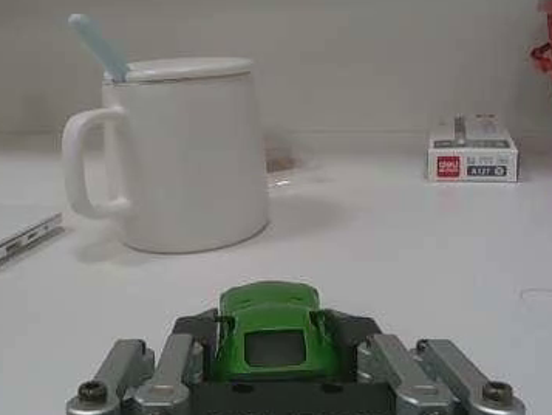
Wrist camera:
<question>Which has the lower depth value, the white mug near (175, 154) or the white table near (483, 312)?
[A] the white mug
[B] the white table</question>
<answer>B</answer>
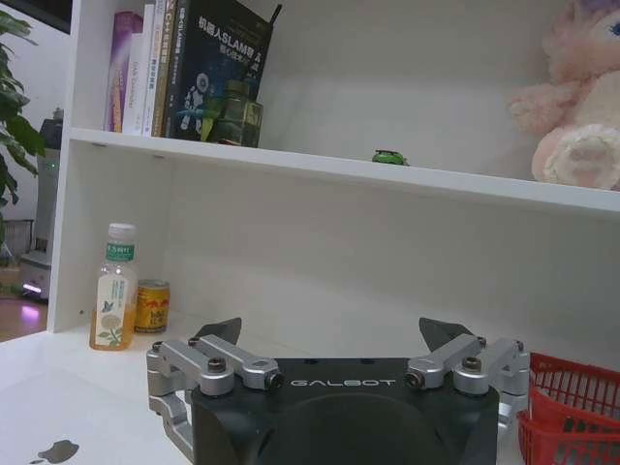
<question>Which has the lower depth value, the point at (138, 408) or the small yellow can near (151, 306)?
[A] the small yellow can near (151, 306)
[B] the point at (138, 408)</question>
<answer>B</answer>
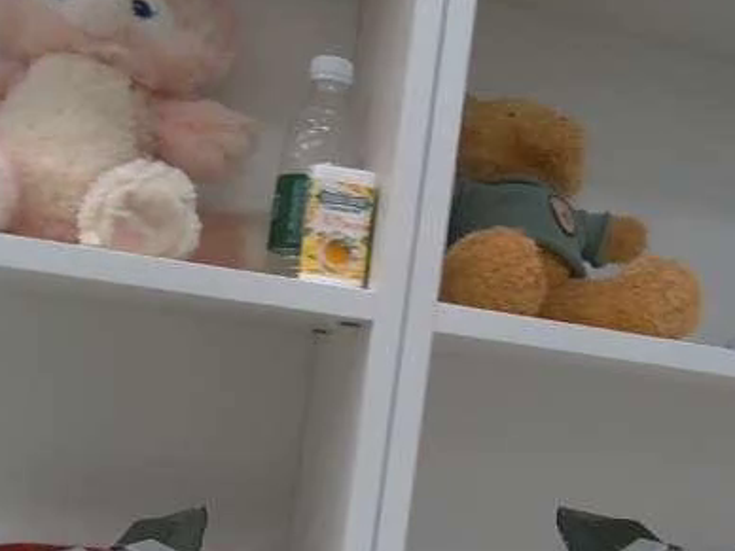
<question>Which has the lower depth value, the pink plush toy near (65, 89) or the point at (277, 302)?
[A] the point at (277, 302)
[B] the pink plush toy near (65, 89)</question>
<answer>A</answer>
